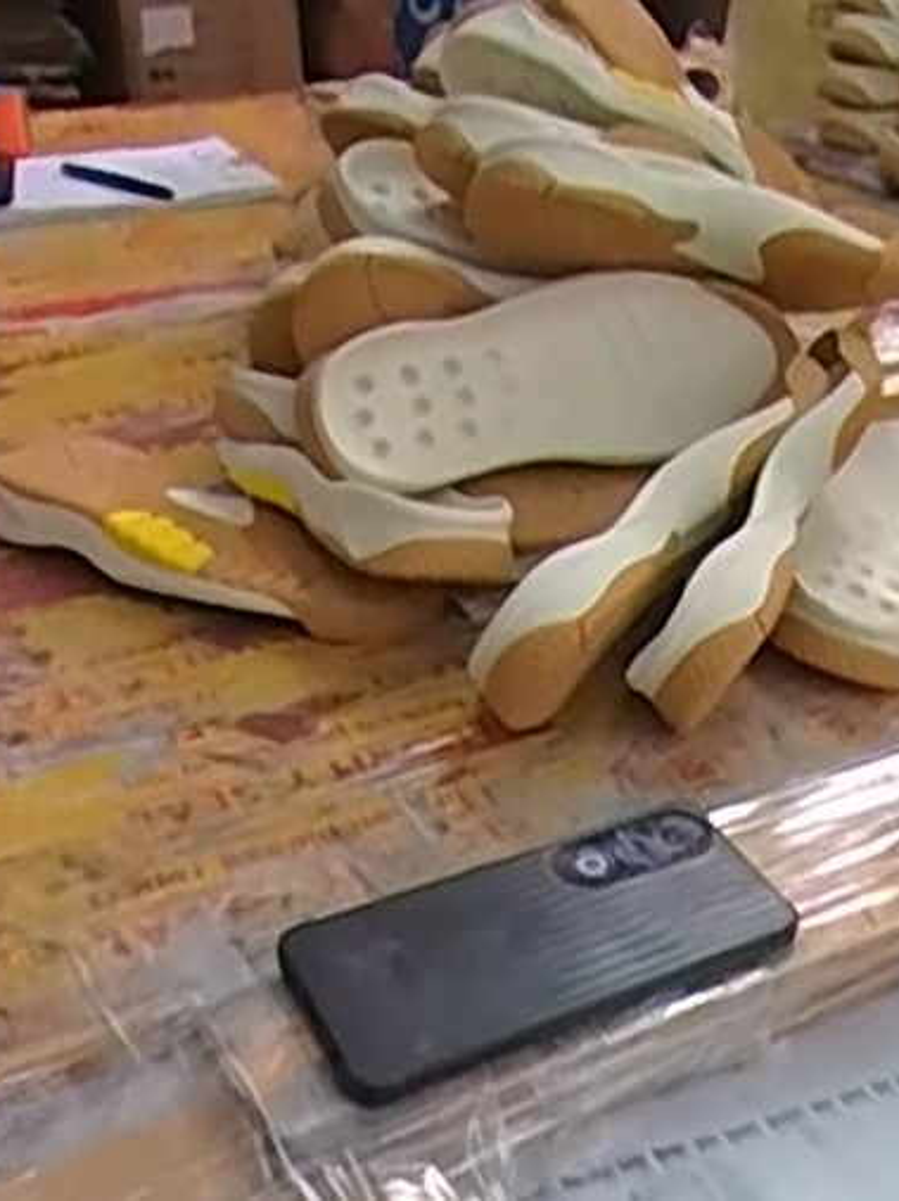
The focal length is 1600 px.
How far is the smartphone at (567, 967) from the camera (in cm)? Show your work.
Edges: (313, 1030), (756, 868)
Actual span across the view ~ 16.4 cm
Apparent span = sqrt((756 - 313)**2 + (1030 - 868)**2) = 472 px
Depth = focal length * actual span / apparent span = 1600 * 16.4 / 472 = 55.6 cm
